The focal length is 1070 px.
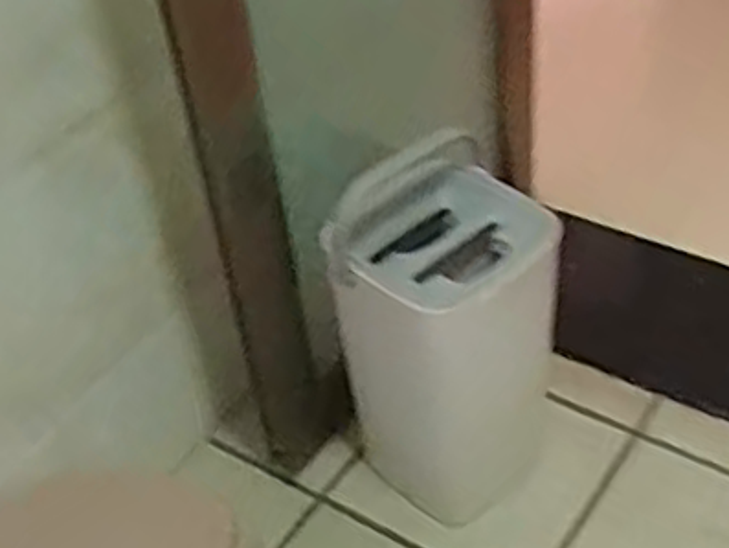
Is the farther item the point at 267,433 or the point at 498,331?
the point at 267,433

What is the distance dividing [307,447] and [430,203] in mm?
358

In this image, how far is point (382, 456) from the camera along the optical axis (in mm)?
1365

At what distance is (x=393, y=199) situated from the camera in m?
1.280

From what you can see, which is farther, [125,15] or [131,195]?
[131,195]

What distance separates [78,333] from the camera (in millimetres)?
1169

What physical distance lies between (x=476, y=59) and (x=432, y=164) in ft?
1.902

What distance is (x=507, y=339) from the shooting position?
121.2cm

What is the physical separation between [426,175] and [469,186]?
0.059 meters

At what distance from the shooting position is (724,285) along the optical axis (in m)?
1.596

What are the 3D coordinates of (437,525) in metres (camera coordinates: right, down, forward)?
(0.091, 0.312, 1.328)

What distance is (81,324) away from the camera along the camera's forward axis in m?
1.174

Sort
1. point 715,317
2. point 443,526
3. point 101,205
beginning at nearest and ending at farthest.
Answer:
point 101,205 < point 443,526 < point 715,317

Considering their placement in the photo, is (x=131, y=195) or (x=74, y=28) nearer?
(x=74, y=28)

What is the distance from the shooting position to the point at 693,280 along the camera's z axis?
163.4 centimetres

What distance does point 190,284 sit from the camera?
128.6cm

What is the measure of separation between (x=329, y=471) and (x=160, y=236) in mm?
383

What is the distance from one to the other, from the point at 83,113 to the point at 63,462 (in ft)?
1.227

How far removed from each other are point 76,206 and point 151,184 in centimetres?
10.4

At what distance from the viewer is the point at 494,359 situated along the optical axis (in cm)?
122.1

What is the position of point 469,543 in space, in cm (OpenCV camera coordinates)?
(12.8, 32.8, 130.1)

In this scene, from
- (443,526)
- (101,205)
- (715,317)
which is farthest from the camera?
(715,317)

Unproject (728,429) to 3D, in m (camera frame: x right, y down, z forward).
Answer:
(0.472, 0.202, 1.385)
